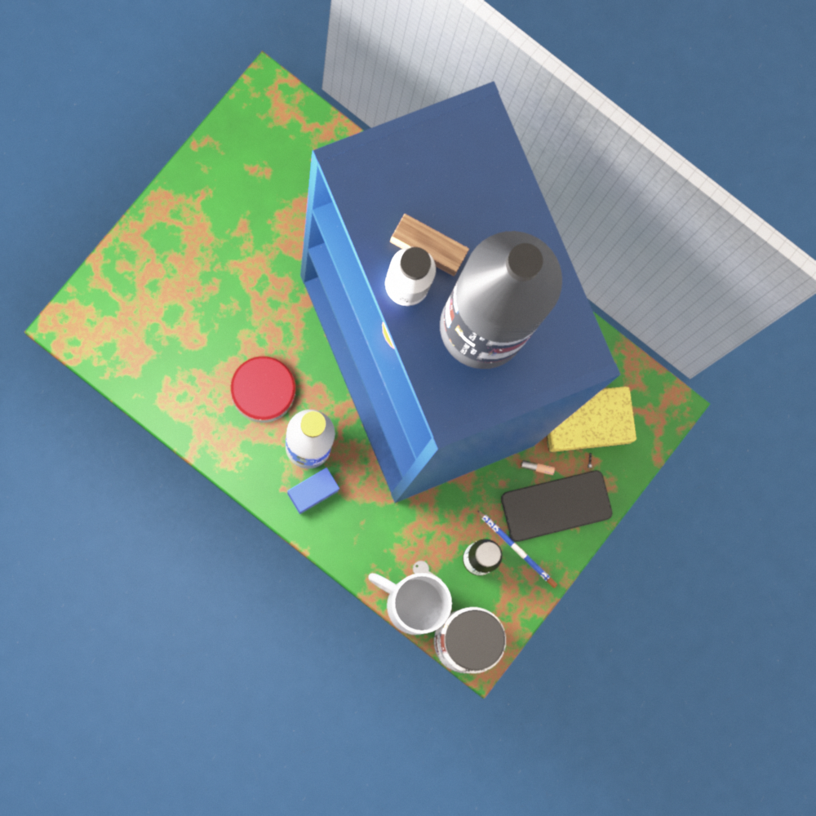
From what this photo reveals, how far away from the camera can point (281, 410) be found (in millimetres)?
2483

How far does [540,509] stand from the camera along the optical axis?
8.259 feet

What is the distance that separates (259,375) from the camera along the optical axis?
8.156 feet

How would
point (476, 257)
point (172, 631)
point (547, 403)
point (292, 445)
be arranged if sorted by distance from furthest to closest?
point (172, 631) → point (292, 445) → point (547, 403) → point (476, 257)

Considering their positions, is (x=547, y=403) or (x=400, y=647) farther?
(x=400, y=647)

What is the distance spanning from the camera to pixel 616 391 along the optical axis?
2.516 m

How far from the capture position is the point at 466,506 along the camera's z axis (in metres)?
2.519

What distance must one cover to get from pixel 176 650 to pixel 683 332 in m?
0.964

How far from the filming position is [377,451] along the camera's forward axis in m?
2.506

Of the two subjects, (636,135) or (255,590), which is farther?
(255,590)

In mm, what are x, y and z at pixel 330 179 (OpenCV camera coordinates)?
(-78, -232, 1931)

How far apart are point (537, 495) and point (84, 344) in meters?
0.632

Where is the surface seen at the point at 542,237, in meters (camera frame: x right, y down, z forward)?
(0.137, -0.174, 1.939)

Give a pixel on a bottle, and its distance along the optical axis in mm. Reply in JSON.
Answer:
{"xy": [500, 299], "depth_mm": 1659}

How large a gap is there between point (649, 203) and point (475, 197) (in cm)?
73.1

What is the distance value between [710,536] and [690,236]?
725 mm

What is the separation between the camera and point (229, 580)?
10.176 feet

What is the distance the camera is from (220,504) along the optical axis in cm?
311.8
